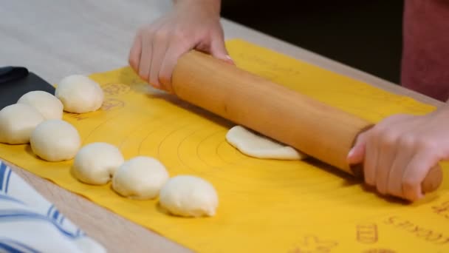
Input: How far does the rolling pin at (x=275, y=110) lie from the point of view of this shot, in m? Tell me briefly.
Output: The camera sees the rolling pin at (x=275, y=110) at a depth of 1.244 m.
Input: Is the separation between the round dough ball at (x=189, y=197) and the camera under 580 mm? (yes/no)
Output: No
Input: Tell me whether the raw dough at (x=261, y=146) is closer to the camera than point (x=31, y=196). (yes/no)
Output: No
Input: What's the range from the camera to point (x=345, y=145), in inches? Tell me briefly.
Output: Seen from the camera, point (x=345, y=145) lies at a depth of 46.7 in.
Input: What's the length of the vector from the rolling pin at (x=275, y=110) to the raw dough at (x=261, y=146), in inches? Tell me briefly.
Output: Going straight from the rolling pin at (x=275, y=110) to the raw dough at (x=261, y=146) covers 1.9 in.
